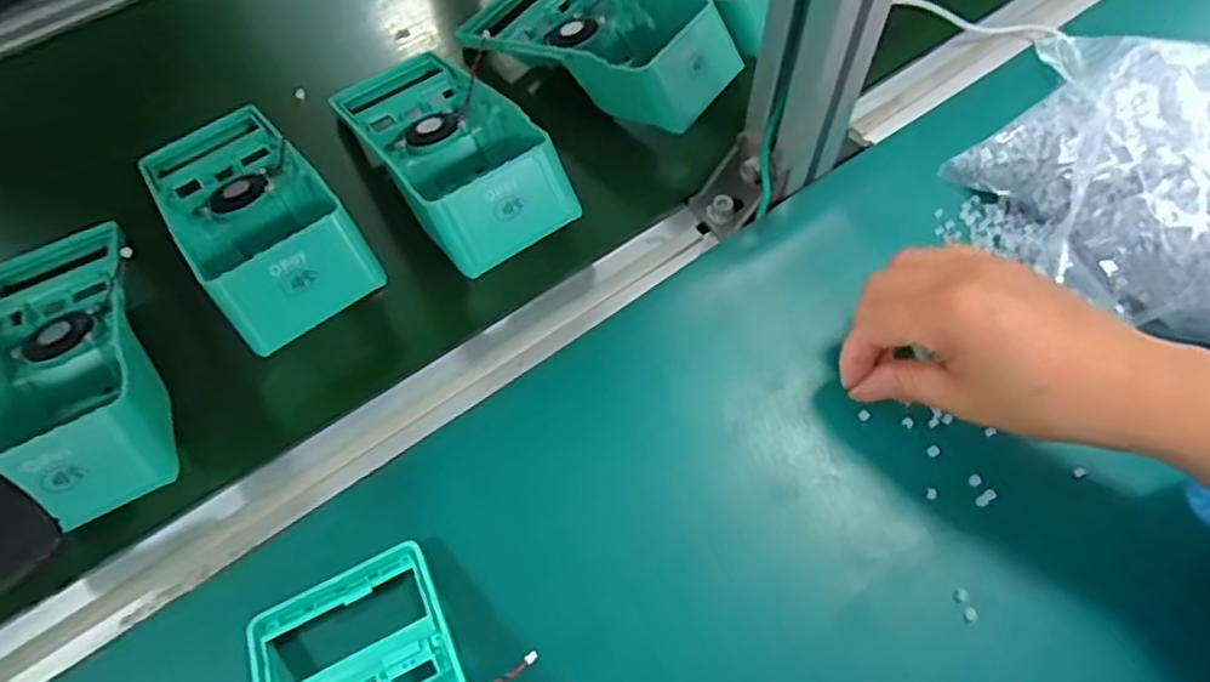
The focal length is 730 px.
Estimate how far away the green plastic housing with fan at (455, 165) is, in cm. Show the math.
Endpoints: (398, 64), (534, 243)
Physical size ≈ 13.6 cm
Size in pixels = √((534 − 398)² + (243 − 64)²) = 225 px
Depth = focal length × physical size / size in pixels = 730 × 13.6 / 225 = 44.1 cm
